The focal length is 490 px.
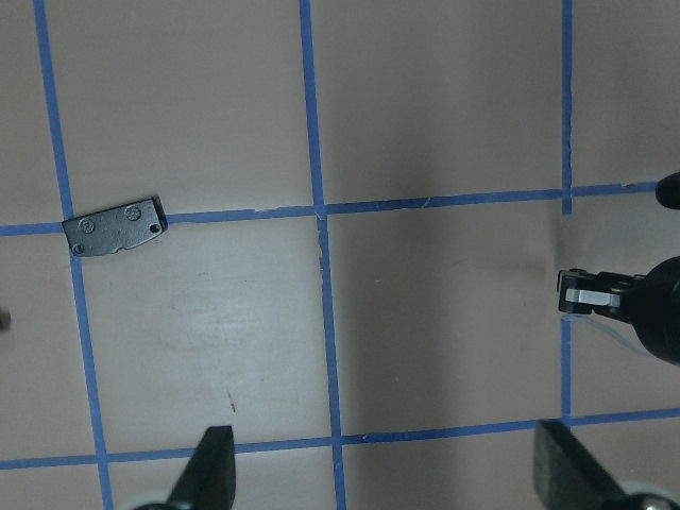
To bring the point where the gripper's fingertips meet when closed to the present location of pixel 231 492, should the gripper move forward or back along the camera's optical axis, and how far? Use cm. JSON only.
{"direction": "back", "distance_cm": 1.9}

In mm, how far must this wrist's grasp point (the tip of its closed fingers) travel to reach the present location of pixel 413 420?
372

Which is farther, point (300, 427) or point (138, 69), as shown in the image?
point (300, 427)

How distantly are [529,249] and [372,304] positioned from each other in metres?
0.165

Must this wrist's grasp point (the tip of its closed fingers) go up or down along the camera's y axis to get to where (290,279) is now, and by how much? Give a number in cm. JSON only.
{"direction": "up", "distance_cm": 3.5}

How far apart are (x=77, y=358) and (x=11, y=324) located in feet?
0.232

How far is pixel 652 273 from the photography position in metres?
0.329

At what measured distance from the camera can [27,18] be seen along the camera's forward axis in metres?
0.443

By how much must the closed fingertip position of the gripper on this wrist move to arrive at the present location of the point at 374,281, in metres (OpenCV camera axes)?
(0.019, -0.034, 0.328)

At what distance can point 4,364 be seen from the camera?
486 millimetres

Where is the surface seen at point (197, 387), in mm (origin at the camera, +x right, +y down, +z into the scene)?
(-147, 131, 497)

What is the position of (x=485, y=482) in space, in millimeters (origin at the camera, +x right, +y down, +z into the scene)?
(151, 240, 523)

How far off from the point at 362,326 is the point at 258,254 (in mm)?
126

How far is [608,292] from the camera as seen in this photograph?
1.164 ft

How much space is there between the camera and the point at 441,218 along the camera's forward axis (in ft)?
1.582

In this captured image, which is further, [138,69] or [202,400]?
[202,400]

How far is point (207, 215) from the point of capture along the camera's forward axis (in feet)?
1.554

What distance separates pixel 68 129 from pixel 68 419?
11.27 inches

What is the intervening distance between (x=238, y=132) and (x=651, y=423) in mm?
521

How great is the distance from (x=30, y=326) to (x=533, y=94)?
1.763ft

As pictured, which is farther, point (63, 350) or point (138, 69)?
point (63, 350)

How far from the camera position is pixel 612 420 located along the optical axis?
20.41 inches

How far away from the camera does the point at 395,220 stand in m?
0.481

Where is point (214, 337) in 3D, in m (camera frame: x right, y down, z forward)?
(-0.128, 0.080, 0.490)

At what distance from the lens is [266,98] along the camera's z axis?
18.15 inches
